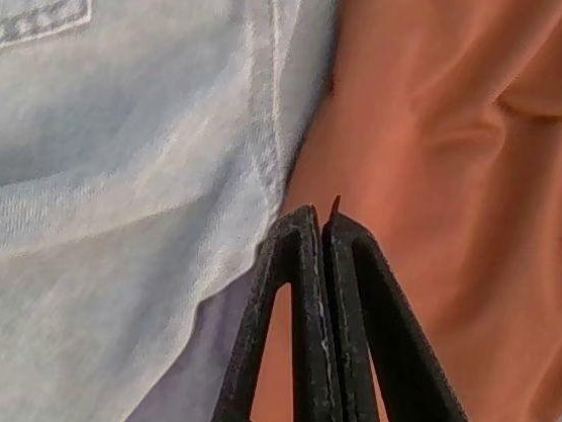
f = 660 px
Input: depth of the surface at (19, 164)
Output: 247 millimeters
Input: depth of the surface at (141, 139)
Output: 256 millimeters
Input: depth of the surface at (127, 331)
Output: 285 millimeters
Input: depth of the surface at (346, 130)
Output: 286 millimeters
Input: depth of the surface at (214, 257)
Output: 285 millimeters
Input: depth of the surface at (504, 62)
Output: 318 millimeters
